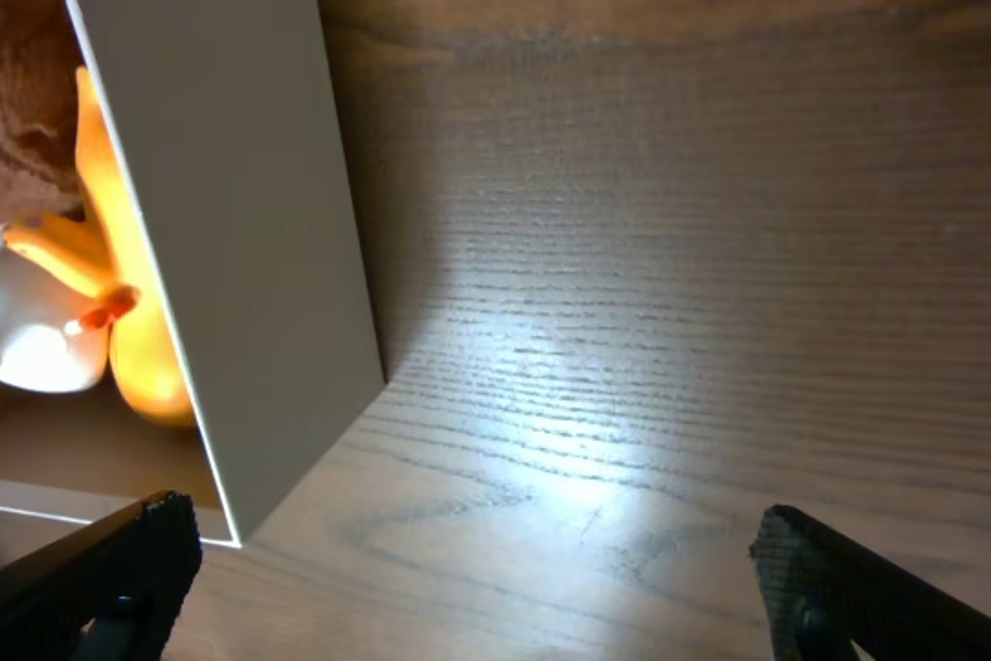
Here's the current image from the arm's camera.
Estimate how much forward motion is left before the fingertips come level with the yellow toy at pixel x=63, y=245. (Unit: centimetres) 11.7 centimetres
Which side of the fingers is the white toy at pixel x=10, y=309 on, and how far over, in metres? left 0.154 metres
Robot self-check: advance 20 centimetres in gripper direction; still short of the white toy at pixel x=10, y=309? no
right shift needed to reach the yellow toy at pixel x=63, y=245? no
